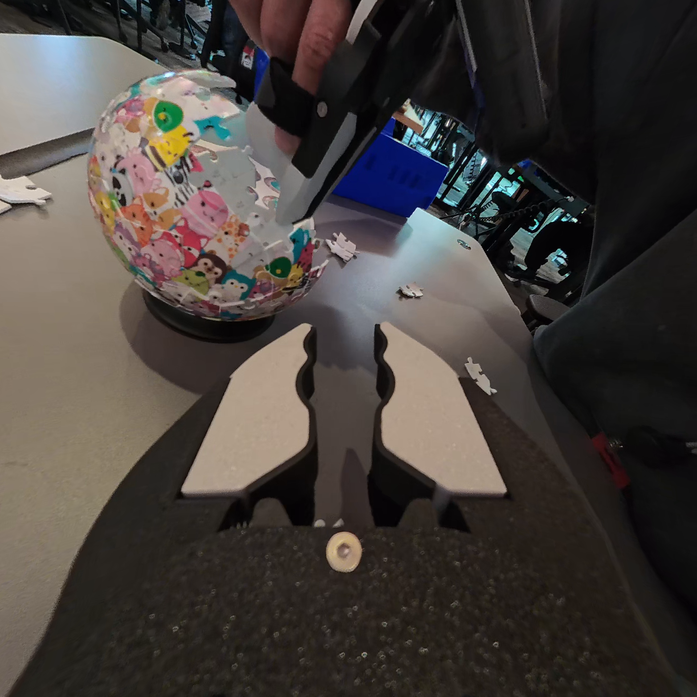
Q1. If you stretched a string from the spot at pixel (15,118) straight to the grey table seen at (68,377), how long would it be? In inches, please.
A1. 10.9 inches

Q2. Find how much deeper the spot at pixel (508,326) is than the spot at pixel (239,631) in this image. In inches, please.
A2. 15.6 inches

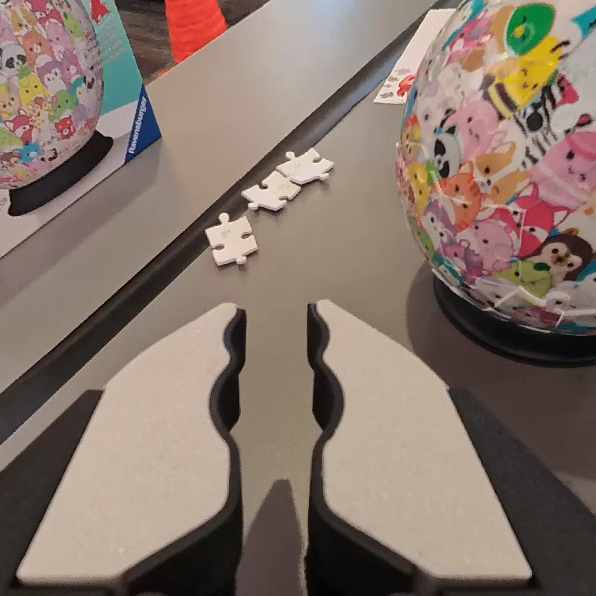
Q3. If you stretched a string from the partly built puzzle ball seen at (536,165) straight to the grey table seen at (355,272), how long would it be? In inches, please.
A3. 4.9 inches

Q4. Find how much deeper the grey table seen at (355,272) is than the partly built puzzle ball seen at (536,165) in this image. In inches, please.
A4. 4.7 inches

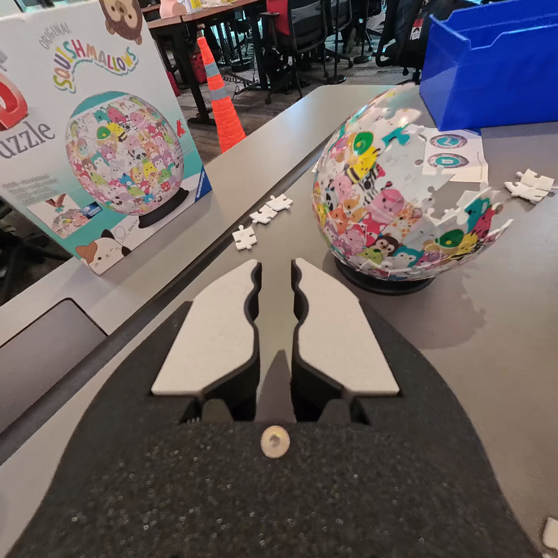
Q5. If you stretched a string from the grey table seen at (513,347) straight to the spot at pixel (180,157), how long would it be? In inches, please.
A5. 14.8 inches

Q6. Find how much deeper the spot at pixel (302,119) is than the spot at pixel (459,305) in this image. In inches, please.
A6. 11.3 inches

